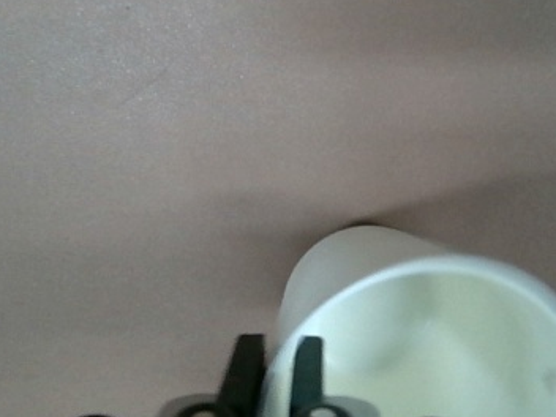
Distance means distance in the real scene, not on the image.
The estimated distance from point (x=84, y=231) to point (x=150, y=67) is 6.6 cm.
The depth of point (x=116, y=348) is 24.3 cm.
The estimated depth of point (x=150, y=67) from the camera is 21.1 cm.
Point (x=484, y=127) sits 20.1 cm from the camera.
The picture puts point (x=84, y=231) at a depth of 23.1 cm.
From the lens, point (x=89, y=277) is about 23.6 cm away.
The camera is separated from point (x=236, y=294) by 23.0 cm.
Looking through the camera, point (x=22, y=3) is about 21.0 cm away.
